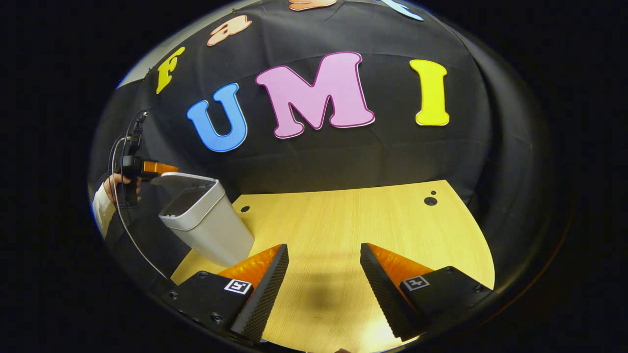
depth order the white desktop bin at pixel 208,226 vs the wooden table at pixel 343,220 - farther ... The wooden table.
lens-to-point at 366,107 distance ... 436 mm.
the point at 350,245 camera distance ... 431 mm.
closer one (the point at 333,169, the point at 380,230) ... The point at 380,230.
